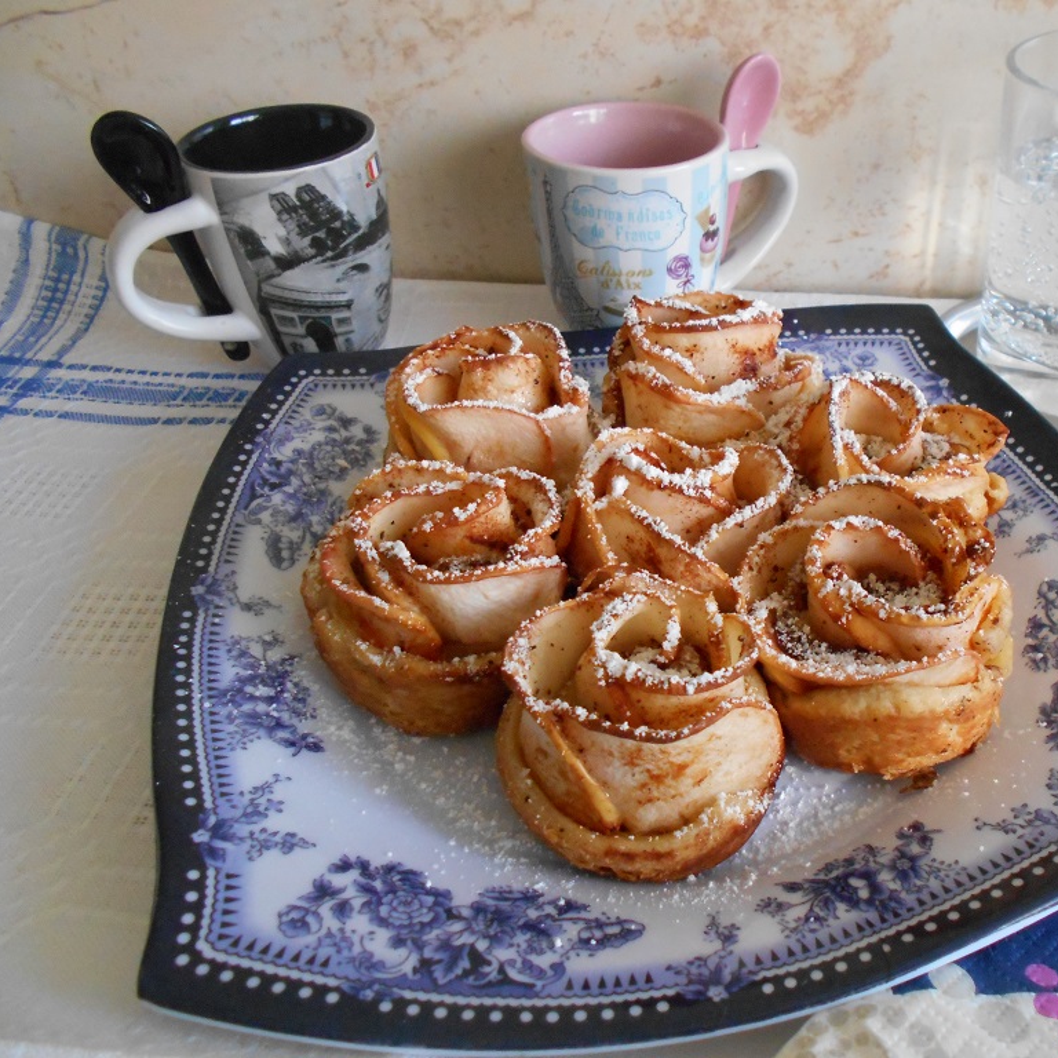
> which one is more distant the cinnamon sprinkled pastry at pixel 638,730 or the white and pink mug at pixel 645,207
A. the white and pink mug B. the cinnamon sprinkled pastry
A
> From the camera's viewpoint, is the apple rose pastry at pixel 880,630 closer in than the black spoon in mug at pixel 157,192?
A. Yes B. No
A
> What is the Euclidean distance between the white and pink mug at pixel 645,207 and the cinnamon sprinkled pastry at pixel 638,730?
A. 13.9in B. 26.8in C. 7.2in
C
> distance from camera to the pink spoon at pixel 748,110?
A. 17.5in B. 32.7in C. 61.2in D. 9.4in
A
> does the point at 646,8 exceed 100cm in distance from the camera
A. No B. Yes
A
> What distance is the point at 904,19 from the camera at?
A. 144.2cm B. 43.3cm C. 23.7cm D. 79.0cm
B
